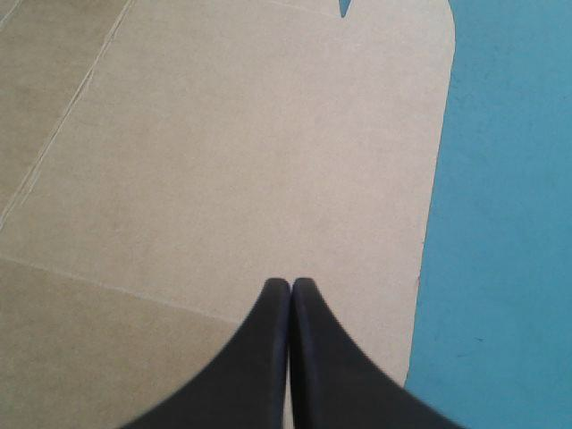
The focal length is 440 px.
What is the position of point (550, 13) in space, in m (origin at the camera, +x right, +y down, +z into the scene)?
(0.244, -0.166, 0.410)

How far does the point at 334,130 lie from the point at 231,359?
28.4cm

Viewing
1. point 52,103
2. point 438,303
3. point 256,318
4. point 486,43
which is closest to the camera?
point 256,318

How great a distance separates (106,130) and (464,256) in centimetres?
27.6

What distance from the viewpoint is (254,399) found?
0.066 metres

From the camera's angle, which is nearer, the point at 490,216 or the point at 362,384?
the point at 362,384

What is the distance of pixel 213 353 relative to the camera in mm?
273

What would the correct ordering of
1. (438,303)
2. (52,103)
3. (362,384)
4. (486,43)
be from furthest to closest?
(486,43), (52,103), (438,303), (362,384)

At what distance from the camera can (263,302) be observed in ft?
0.334

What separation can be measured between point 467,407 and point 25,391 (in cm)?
26.2

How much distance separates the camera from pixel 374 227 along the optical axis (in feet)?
1.030

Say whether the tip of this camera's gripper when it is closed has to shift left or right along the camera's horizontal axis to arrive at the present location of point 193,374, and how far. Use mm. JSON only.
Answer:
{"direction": "left", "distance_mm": 56}

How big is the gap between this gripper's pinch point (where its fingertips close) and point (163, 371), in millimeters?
180

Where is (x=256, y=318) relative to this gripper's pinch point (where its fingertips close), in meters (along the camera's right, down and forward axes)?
(-0.007, -0.006, -0.028)

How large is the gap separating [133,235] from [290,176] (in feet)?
0.387

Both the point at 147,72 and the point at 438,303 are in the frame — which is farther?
the point at 147,72

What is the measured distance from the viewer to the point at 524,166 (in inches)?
13.42

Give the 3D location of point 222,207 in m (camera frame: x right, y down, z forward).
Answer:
(-0.045, 0.010, 0.314)

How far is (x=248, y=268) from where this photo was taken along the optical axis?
297 mm

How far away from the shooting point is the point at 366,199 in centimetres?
32.3

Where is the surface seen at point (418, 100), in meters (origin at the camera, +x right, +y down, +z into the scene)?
(0.109, -0.076, 0.362)

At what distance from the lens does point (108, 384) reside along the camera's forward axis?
0.263 metres

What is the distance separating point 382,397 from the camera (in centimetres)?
6.8

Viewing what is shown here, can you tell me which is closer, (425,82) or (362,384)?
(362,384)

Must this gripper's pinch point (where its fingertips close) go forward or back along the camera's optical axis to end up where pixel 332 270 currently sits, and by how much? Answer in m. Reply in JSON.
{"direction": "forward", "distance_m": 0.177}

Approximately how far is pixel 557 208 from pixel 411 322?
0.471ft

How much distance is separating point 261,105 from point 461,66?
17.6 centimetres
